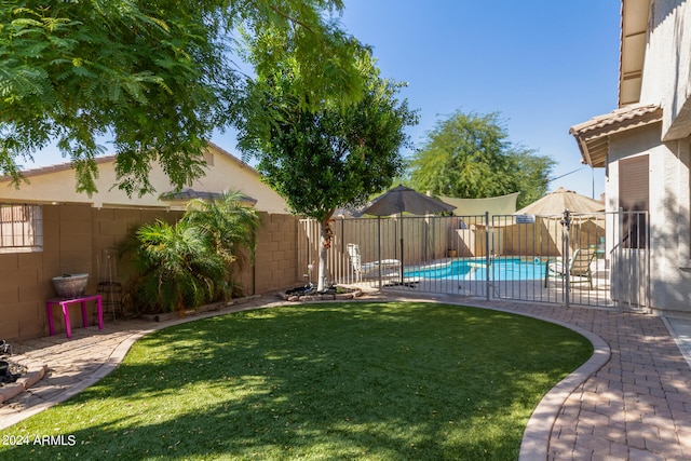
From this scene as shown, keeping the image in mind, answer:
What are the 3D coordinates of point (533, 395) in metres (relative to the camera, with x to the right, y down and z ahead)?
(1.91, 1.67, 3.80)

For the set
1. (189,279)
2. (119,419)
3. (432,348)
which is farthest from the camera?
(189,279)

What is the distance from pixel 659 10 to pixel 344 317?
350 inches

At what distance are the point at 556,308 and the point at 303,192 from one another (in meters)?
6.29

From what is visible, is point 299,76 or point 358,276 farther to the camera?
point 358,276

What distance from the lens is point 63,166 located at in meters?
12.4

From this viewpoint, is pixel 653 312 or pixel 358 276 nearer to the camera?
pixel 653 312

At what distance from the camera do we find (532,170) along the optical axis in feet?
115

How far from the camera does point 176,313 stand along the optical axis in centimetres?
778

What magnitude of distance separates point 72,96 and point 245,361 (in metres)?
3.56

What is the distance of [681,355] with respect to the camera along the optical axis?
5.02 m

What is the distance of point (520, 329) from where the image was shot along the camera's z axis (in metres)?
6.41

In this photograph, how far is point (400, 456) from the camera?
9.04ft

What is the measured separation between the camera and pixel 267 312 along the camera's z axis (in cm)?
823

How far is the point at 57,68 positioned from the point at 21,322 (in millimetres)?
5090

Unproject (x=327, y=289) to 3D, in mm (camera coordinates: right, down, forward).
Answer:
(-483, 1610, 10156)

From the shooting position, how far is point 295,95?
6.50 metres

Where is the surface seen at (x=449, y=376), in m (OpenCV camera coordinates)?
(1.21, 1.69, 4.34)

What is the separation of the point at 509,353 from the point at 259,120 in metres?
4.49

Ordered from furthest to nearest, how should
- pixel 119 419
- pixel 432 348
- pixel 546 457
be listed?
pixel 432 348 > pixel 119 419 > pixel 546 457

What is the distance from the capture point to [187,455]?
2.80 m

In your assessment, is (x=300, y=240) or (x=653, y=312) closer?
(x=653, y=312)

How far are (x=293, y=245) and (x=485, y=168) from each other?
19645mm
